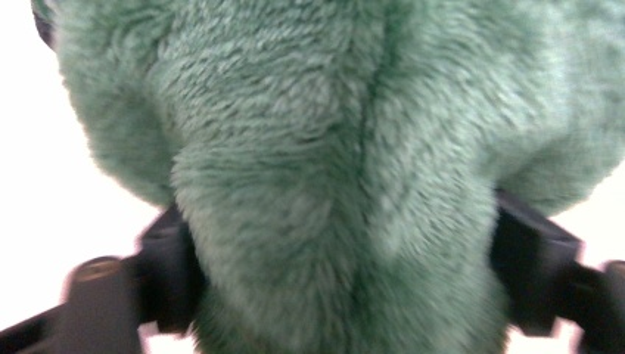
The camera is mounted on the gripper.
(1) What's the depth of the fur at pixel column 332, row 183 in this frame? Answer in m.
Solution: About 0.071 m.
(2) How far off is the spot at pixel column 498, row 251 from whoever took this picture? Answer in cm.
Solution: Around 8.0 cm.
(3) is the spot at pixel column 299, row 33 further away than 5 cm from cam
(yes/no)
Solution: yes
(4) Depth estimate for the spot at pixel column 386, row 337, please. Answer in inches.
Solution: It's about 2.9 in away.
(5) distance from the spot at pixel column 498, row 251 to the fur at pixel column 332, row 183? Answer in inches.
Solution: approx 1.8 in
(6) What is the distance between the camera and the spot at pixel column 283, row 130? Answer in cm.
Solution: Its depth is about 6.8 cm.
